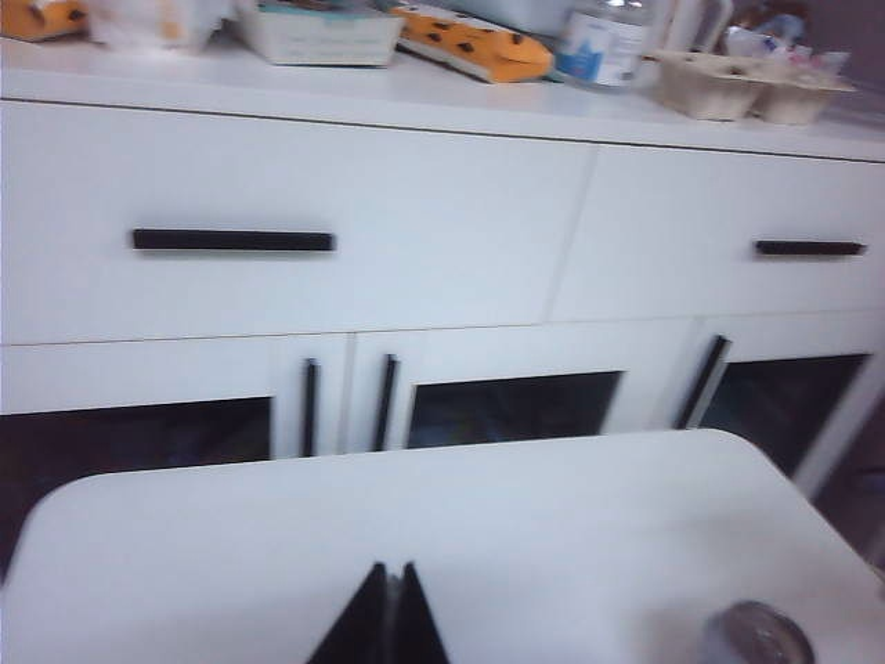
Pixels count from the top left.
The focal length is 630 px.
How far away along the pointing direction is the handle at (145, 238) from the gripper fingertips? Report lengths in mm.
378 mm
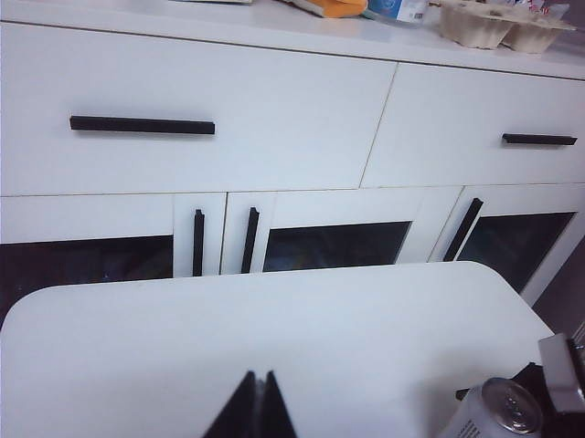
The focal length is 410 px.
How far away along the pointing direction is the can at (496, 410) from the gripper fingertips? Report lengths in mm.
169 mm
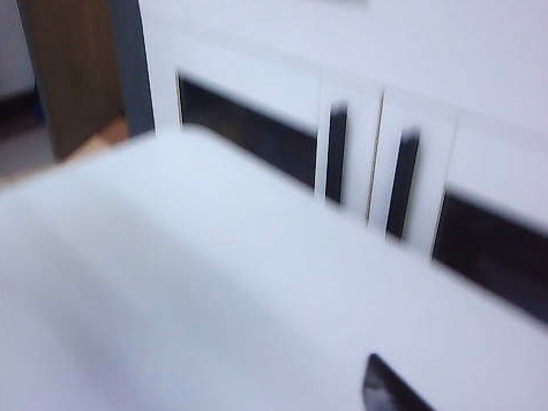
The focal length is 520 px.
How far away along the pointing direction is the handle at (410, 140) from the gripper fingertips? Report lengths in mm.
341 mm
